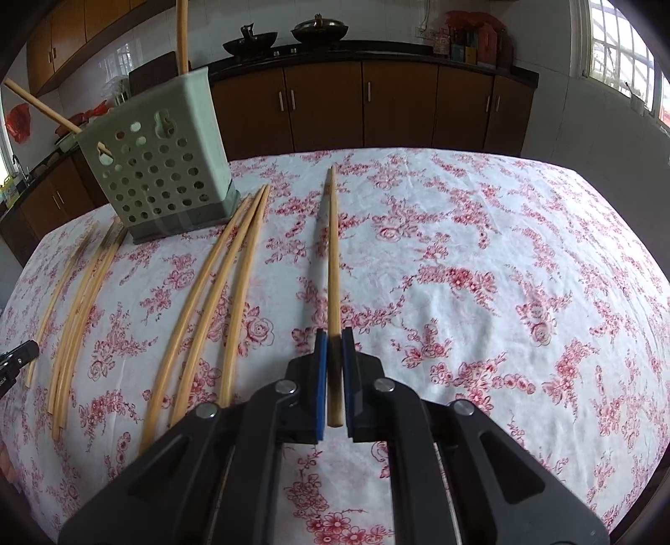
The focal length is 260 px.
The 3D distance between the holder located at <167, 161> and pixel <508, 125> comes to 1805 millimetres.
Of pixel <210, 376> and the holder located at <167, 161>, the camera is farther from the holder located at <167, 161>.
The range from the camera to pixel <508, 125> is 1152 millimetres.
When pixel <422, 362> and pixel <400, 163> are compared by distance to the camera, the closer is pixel <422, 362>.
